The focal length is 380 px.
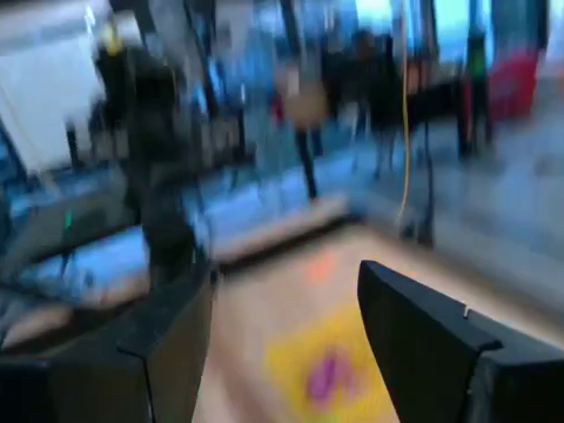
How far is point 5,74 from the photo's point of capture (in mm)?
2613

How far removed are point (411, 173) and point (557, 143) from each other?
1.149 m

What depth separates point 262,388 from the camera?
455 mm

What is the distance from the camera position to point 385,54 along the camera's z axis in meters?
2.325

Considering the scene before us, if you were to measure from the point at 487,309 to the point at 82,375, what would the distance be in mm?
547

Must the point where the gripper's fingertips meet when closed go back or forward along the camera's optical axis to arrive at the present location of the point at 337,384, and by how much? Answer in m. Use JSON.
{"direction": "forward", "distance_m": 0.312}

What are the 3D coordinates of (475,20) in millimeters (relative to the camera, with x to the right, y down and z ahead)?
(1782, -1768, 3604)

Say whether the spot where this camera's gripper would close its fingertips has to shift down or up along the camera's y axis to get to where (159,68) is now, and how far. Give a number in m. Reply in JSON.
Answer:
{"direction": "up", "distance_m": 0.171}

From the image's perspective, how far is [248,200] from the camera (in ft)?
11.616

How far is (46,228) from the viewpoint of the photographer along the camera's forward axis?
1097 millimetres

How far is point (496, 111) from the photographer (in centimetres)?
384.0

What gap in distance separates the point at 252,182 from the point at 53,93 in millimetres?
1823

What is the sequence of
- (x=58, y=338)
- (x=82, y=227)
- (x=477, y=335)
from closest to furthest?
(x=477, y=335)
(x=58, y=338)
(x=82, y=227)

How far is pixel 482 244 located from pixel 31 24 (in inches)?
131.70

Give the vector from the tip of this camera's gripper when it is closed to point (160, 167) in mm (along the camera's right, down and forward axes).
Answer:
(-125, -63, 265)

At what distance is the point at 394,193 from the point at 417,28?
1.778 meters

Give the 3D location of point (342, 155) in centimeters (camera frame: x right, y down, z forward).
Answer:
(58.9, -55.1, 379.1)

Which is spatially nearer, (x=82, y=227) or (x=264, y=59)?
(x=82, y=227)

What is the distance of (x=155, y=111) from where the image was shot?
1.321ft

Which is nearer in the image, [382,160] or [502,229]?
[502,229]

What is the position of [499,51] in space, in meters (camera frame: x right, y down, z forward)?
(2.053, -1.517, 3.699)

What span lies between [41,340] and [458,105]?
129.04 inches

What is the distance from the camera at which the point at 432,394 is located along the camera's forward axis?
0.234ft

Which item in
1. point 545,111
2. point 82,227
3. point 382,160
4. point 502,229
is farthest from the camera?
point 545,111

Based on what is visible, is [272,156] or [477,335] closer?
[477,335]

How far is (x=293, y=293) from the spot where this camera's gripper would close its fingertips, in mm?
530

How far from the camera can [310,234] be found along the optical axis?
0.780m
